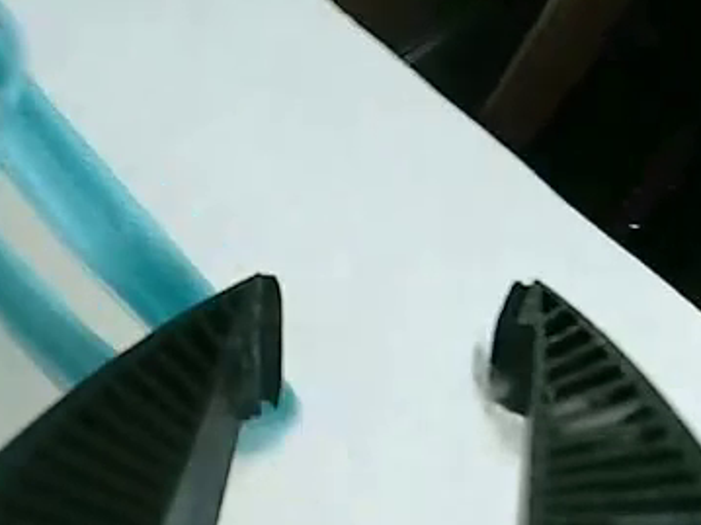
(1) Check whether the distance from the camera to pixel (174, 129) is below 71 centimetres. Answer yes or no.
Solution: Yes.
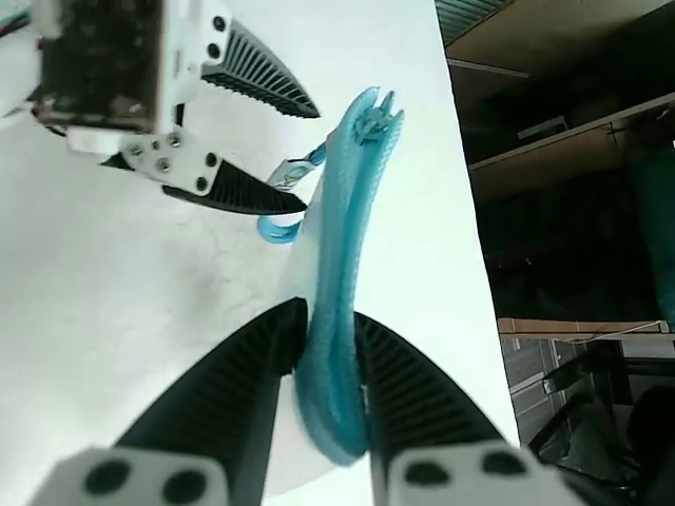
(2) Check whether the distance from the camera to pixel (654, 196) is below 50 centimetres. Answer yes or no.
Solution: No.
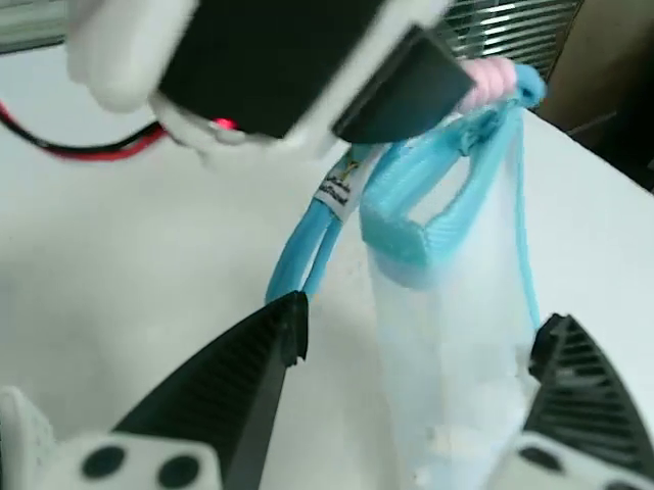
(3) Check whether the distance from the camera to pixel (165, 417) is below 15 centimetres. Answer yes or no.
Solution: Yes.
